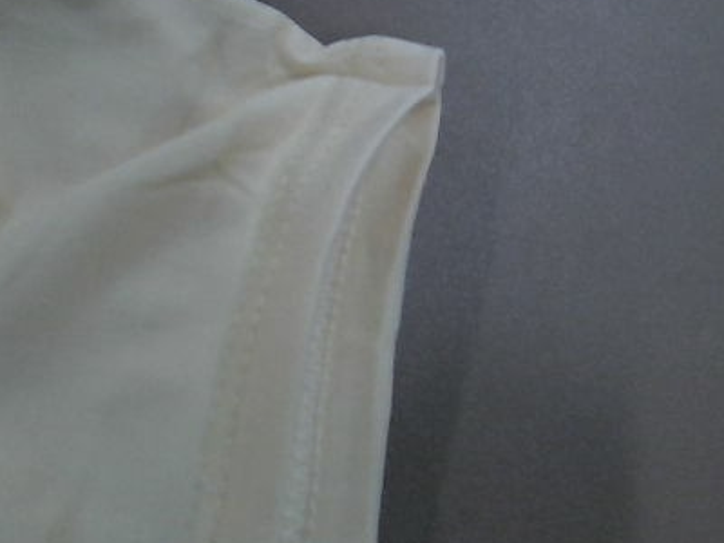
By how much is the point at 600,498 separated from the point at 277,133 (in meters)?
0.104

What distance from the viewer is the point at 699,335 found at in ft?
0.636

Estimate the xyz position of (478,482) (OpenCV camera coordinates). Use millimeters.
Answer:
(24, 44, 176)

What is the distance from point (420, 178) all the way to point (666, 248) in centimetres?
6.3

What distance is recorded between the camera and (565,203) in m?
0.193

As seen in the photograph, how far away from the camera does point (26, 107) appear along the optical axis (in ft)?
0.563

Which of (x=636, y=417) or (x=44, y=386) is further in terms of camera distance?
(x=636, y=417)

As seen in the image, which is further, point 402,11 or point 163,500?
point 402,11

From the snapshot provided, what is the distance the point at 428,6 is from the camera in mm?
197

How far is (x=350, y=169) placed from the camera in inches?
6.91

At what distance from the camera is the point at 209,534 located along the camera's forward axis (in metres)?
0.162

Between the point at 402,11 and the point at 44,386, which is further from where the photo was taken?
the point at 402,11

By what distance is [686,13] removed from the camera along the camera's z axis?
0.695 ft

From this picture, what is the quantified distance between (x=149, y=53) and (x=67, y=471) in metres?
0.087

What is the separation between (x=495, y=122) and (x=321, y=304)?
0.201 feet

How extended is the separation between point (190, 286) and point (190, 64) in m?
0.049

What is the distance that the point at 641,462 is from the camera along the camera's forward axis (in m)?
0.184

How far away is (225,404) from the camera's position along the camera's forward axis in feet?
0.551

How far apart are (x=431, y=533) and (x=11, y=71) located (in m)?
0.128

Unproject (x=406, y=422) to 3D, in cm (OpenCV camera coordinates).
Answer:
(0.9, 3.1, 17.5)

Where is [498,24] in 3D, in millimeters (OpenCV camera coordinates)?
(33, -60, 200)
